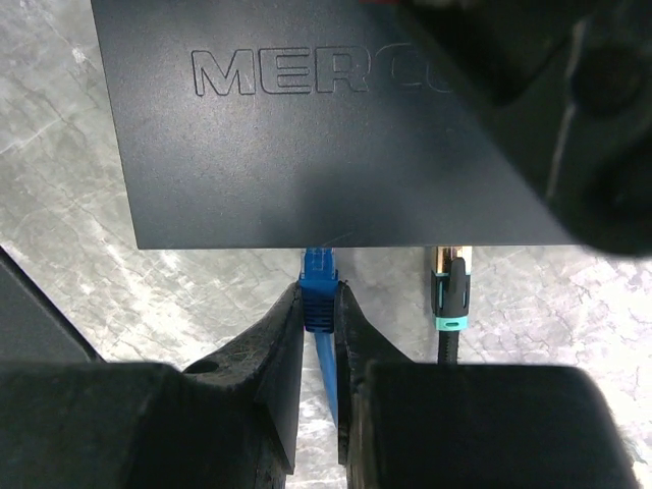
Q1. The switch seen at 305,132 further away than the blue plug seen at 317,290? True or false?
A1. false

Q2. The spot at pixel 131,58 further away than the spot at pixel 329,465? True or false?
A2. false

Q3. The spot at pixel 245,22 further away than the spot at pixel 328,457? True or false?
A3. false

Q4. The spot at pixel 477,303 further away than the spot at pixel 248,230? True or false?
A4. true

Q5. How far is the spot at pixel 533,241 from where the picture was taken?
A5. about 4.6 inches

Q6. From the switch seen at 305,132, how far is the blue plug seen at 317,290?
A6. about 2.1 inches

